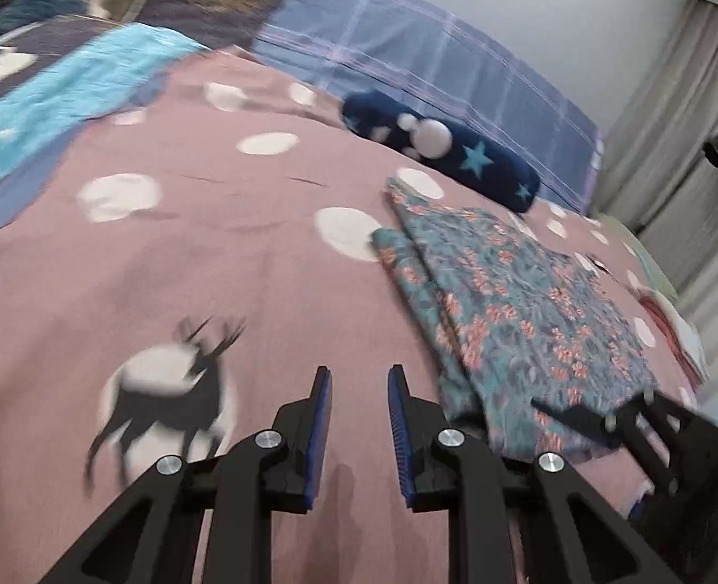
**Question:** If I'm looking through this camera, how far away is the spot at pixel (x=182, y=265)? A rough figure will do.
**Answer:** The camera sees the spot at pixel (x=182, y=265) at a depth of 18 centimeters.

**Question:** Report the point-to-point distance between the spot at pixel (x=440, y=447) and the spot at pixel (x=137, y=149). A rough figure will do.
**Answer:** The distance from the spot at pixel (x=440, y=447) to the spot at pixel (x=137, y=149) is 35 centimeters.

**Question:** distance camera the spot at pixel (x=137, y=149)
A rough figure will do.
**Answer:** Relative to the camera, the spot at pixel (x=137, y=149) sits at a depth of 25 centimeters.

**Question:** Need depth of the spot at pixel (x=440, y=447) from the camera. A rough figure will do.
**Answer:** The z-distance from the camera to the spot at pixel (x=440, y=447) is 7 centimeters.

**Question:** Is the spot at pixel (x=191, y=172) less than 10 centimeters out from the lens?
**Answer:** No.

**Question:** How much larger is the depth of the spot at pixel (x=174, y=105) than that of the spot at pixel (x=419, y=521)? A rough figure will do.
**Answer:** The distance from the camera to the spot at pixel (x=174, y=105) minus the distance to the spot at pixel (x=419, y=521) comes out to 22 centimeters.

